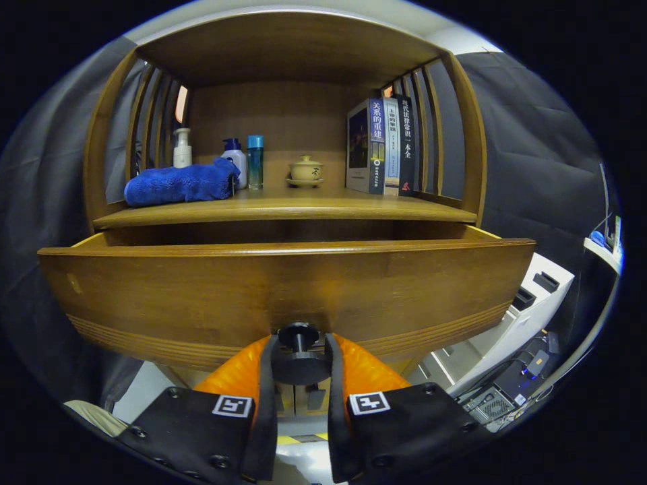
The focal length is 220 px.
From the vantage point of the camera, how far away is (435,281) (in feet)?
0.48

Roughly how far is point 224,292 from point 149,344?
104 mm

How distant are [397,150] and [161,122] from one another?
1.554ft

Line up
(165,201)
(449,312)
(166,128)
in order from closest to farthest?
(449,312)
(165,201)
(166,128)

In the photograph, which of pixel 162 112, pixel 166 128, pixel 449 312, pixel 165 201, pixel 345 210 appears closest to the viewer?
pixel 449 312

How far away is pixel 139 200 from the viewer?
0.22m

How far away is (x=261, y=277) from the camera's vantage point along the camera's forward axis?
0.12 metres

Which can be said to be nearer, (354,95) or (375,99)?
(375,99)

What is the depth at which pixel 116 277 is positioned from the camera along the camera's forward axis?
0.10 meters

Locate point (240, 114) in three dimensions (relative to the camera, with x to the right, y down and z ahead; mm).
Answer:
(-198, -373, 438)

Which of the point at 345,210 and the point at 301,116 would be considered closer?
the point at 345,210

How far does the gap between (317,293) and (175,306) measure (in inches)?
3.77

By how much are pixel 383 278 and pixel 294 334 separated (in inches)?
2.77

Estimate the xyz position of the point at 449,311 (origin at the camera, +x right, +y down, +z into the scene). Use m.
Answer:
(0.113, 0.067, 0.163)

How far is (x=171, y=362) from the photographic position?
0.13m

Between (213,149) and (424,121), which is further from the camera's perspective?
(213,149)

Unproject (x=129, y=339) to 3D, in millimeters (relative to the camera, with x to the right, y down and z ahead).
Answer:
(-168, 96, 116)

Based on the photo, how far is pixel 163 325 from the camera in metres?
0.12

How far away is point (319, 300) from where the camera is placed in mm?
132

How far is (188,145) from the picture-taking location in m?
0.38

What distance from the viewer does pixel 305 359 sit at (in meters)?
0.10

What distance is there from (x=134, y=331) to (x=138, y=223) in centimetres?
14.1

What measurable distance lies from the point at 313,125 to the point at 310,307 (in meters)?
0.53
